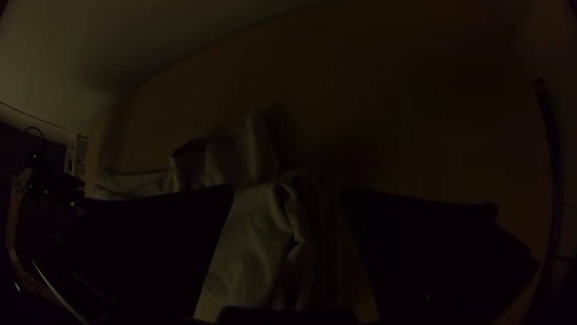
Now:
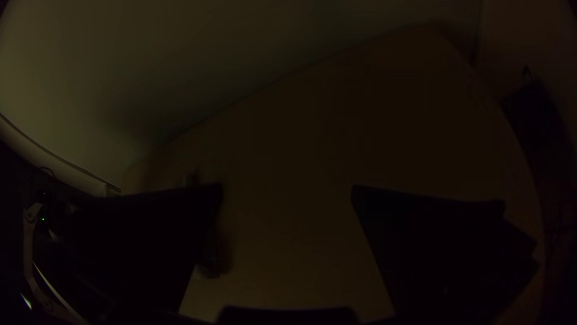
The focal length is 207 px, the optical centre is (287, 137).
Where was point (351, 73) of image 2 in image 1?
[383, 25]
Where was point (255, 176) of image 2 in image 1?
[226, 154]
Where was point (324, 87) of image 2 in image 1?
[341, 36]
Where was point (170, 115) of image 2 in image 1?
[131, 58]
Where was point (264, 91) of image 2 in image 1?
[252, 30]
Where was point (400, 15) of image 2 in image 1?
out of view
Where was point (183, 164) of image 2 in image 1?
[143, 120]
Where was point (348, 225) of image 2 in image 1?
[353, 252]
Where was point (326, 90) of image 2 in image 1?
[343, 41]
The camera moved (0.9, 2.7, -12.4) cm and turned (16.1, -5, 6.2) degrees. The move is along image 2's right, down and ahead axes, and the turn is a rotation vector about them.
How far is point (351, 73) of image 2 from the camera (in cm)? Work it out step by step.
In image 1: (383, 25)
Lens distortion: too large to triangulate
Depth by eye ≈ 36.1 cm
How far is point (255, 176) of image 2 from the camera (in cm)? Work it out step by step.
In image 1: (226, 154)
Lens distortion: small
Corrected for the turn = (226, 154) rotated by (-16.1, 5, -6.2) degrees = (247, 220)
Parallax in y = 220 − 176 = 44 px
Pixels from centre = 220 − 137 = 83 px
Depth = (focal length × move down − pixels from centre × move ahead) ÷ parallax = (207 × 2.7 − 83 × (-12.4)) ÷ 44 = (558.9 − (-1029.2)) ÷ 44 = 1588.1 ÷ 44 = 36.1 cm
